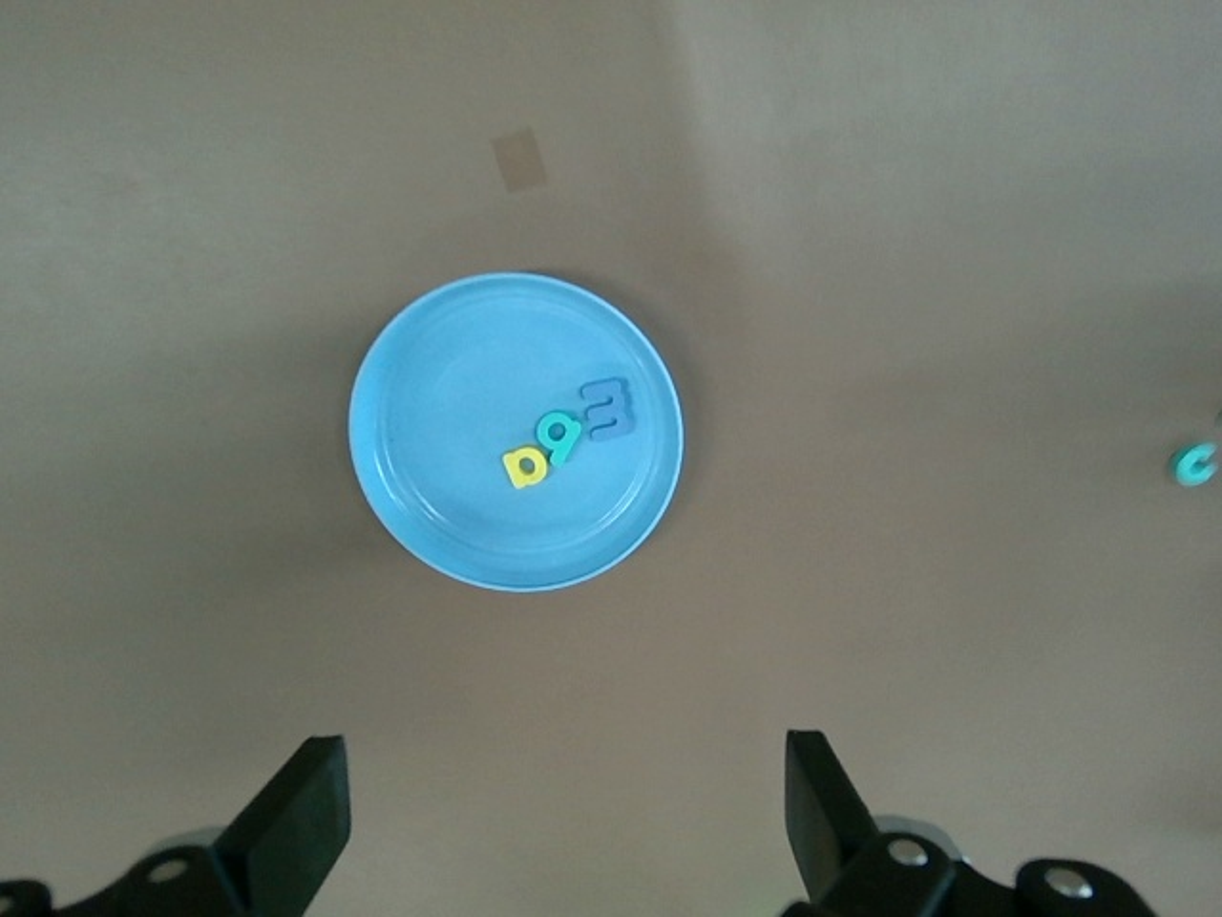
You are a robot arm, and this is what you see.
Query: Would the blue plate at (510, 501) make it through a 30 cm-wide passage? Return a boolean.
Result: True
